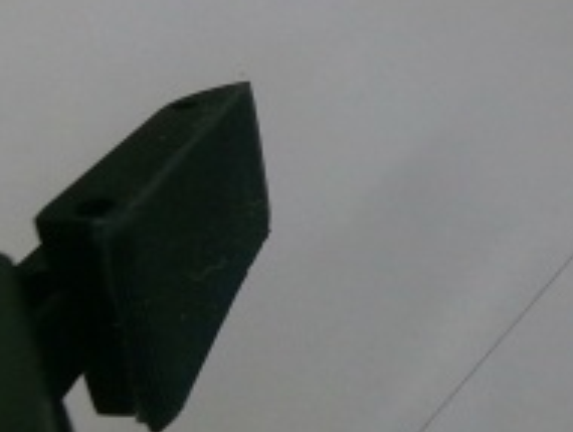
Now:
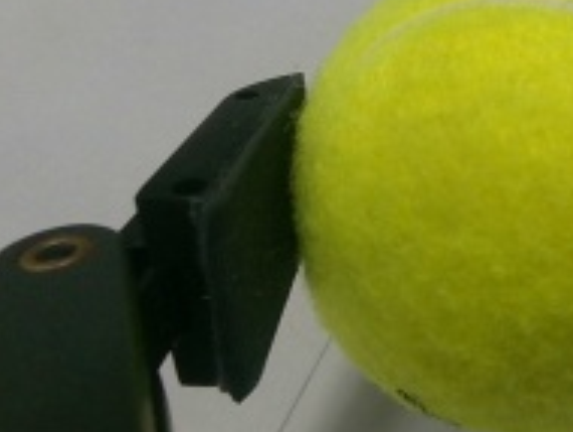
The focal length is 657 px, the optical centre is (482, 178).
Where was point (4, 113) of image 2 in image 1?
out of view
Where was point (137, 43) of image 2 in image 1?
out of view
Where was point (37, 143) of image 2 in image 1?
out of view
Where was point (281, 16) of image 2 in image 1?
out of view
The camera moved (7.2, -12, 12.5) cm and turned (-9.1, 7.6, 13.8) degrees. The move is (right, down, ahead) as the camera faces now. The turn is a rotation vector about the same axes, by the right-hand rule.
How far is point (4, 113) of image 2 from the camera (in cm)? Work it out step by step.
In image 1: out of view, so can't triangulate
Depth by eye ≈ 15.9 cm
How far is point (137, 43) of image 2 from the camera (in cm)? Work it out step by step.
In image 1: out of view, so can't triangulate
Depth by eye ≈ 17.4 cm
